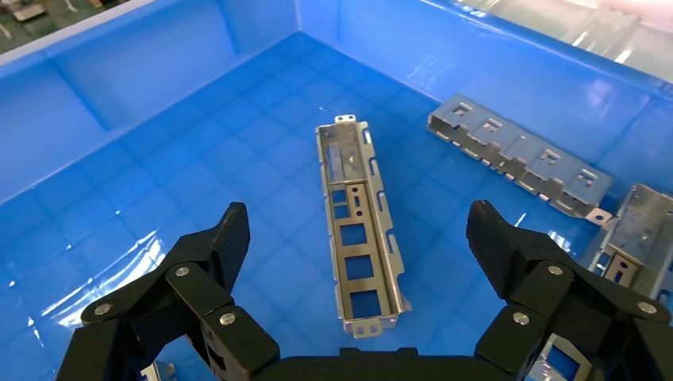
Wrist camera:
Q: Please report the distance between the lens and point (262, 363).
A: about 74 mm
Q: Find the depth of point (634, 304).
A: about 92 mm
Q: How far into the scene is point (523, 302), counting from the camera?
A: about 91 mm
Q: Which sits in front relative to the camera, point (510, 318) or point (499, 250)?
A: point (510, 318)
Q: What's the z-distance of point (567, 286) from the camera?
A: about 97 mm
